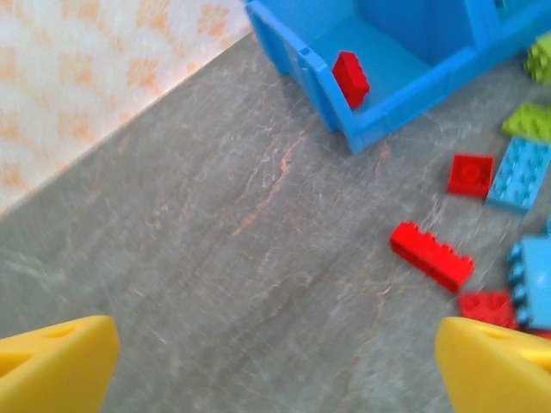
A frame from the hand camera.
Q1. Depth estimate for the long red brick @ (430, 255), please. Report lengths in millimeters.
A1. ~266 millimeters.

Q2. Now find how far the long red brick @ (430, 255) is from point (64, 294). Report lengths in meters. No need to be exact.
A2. ~0.43 meters.

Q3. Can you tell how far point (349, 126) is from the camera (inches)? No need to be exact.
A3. ~12 inches.

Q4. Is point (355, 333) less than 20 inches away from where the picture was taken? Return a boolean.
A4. True

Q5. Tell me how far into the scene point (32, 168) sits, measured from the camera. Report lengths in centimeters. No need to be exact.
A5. ~56 centimeters.

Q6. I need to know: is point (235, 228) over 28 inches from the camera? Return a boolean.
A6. False

